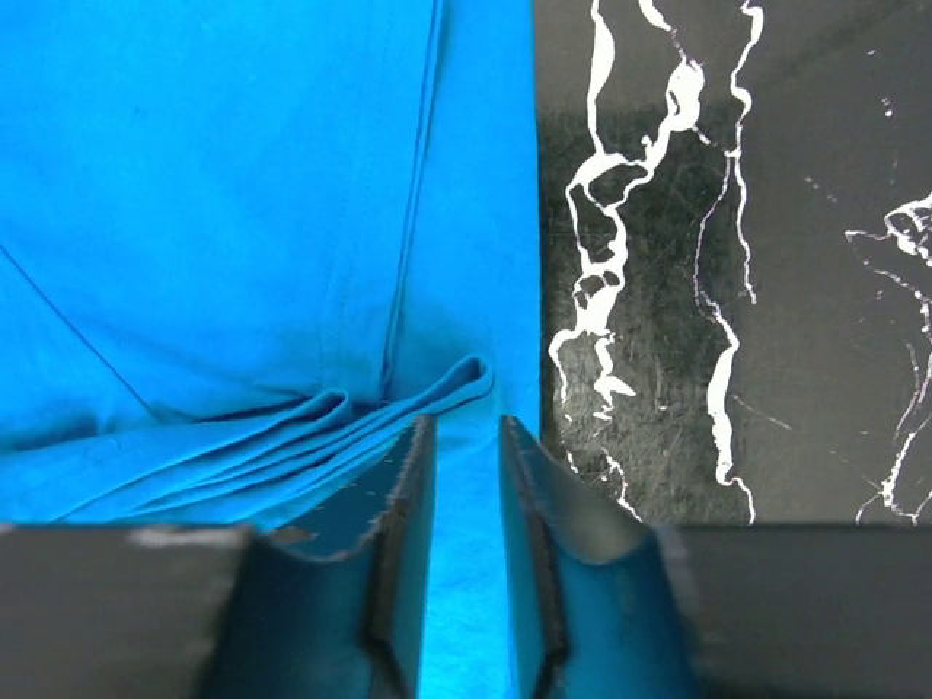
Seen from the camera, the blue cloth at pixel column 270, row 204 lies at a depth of 17.2 centimetres.
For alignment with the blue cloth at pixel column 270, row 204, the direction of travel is left.
